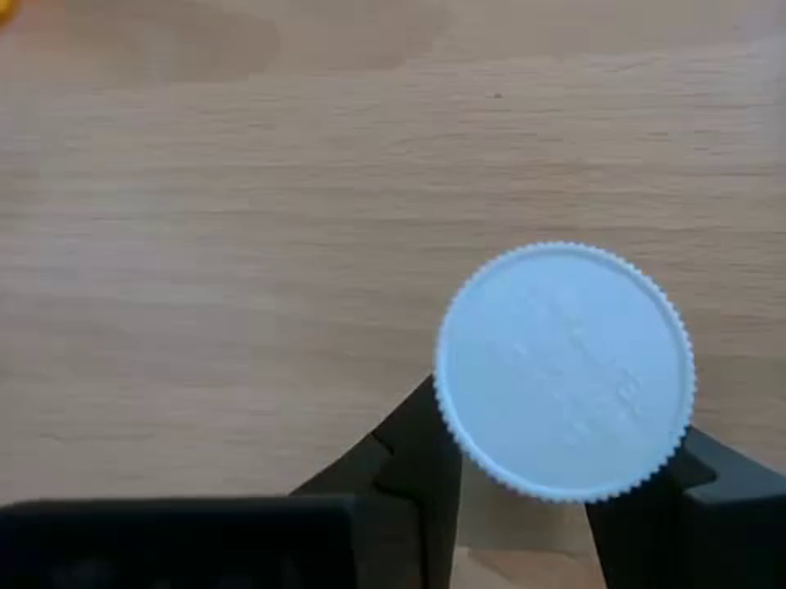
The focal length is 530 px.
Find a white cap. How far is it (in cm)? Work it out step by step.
Pixel: (565, 373)
Opposite edges: (437, 362), (695, 382)
Size in the image = sqrt((695 - 437)^2 + (382 - 362)^2) = 259 px
True size ≈ 2.7 cm
Distance = focal length * true size / size in the image = 530 * 2.7 / 259 = 5.5 cm
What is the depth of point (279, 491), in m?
0.120
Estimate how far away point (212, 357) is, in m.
0.130
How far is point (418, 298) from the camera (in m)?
0.125
